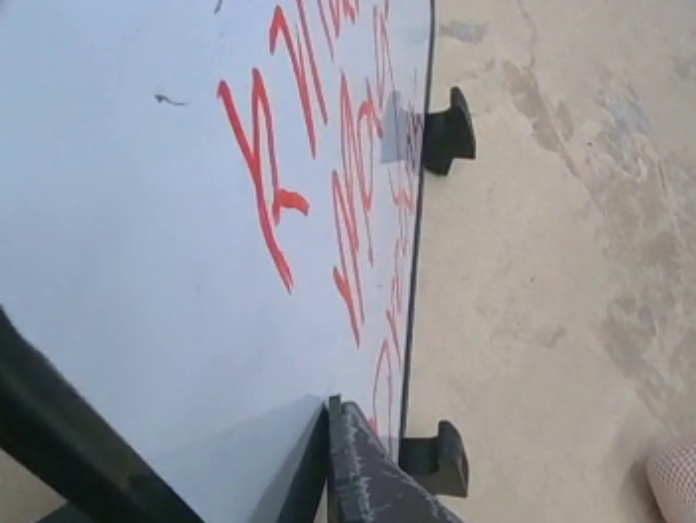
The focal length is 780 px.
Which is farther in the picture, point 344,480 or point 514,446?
point 514,446

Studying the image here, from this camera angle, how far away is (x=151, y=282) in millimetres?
78

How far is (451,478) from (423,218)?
122 mm

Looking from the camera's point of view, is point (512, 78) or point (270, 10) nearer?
point (270, 10)

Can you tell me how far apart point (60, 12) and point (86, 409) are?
3.4 cm

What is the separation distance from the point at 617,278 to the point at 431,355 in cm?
13.7

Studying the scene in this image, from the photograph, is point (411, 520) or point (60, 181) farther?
point (411, 520)

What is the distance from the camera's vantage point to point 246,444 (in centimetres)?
10.0

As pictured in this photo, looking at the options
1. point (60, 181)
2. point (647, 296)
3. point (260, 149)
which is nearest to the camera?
point (60, 181)

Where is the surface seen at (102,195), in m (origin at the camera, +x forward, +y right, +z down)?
(0.070, -0.023, -0.006)

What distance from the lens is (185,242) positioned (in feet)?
0.285

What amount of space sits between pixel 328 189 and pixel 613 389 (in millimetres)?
237

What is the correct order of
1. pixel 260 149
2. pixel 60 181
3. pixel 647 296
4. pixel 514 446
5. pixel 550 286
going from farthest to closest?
pixel 647 296 → pixel 550 286 → pixel 514 446 → pixel 260 149 → pixel 60 181

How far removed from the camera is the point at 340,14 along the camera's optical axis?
16.8 cm

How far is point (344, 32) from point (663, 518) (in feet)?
0.835

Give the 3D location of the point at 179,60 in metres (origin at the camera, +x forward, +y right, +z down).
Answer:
(0.088, -0.019, -0.023)

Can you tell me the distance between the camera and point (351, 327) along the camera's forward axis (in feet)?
0.548

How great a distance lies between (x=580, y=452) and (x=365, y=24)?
0.202 metres

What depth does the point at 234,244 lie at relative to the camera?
102mm

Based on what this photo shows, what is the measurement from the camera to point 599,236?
394mm

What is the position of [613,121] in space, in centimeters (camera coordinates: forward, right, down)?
(45.8, 15.4, -8.1)

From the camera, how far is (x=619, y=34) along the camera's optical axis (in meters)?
0.516

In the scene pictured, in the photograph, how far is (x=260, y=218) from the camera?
0.368 ft
